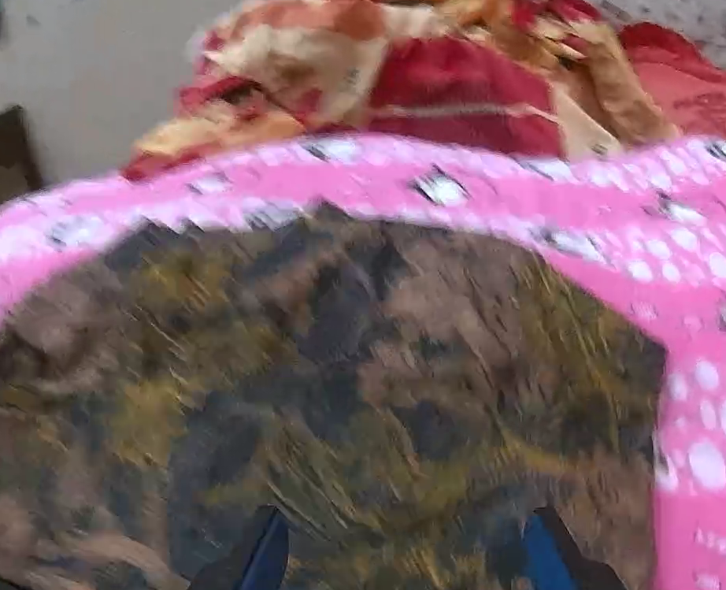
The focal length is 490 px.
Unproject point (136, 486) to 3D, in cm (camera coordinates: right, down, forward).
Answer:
(-10.6, 8.3, 19.4)

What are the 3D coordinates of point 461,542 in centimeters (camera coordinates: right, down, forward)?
(3.5, 8.7, 15.5)

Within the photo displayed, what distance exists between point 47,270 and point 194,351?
0.610ft

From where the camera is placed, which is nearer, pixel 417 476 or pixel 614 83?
pixel 417 476

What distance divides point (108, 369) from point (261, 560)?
212 mm

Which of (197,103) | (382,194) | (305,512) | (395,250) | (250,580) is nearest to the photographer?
(250,580)

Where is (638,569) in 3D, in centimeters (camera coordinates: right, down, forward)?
(9.9, 9.4, 13.3)

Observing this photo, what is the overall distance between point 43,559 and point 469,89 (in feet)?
2.246

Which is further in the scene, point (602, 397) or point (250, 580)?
point (602, 397)

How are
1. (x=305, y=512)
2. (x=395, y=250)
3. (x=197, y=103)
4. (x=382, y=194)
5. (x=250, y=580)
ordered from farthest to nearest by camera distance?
(x=197, y=103)
(x=382, y=194)
(x=395, y=250)
(x=305, y=512)
(x=250, y=580)

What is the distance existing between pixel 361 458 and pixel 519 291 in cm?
10.8

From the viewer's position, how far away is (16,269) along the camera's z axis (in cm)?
33.5

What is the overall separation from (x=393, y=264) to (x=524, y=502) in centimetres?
13.6

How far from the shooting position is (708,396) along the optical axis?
185 mm

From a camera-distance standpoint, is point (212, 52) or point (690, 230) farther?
point (212, 52)

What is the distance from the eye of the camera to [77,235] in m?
0.349

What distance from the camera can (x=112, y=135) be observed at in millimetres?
1390

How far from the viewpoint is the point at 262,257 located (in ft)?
0.887

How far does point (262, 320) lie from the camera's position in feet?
0.787

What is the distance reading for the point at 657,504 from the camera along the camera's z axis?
158 mm

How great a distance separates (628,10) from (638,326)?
29.31 inches

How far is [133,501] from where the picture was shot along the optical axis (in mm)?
189

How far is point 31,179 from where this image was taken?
149.4 cm
